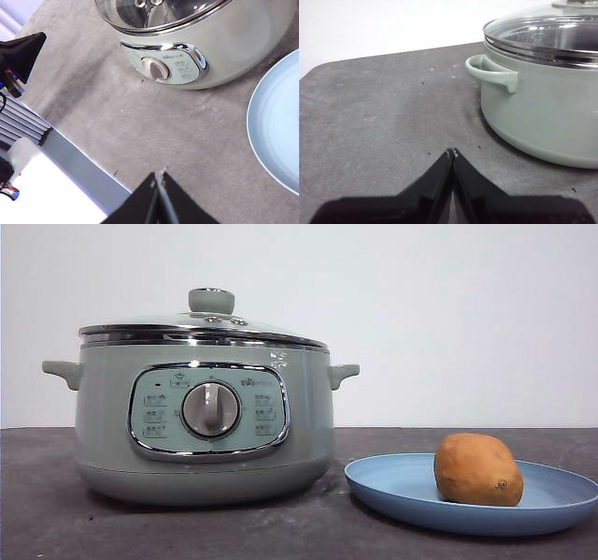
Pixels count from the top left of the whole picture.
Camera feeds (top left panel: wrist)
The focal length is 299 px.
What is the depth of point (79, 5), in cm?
70.7
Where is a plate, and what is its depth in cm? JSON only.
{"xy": [280, 136], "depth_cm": 34.9}
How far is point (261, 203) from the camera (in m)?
0.332
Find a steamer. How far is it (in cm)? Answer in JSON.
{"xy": [206, 37], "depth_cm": 32.8}
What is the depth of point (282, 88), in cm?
37.1
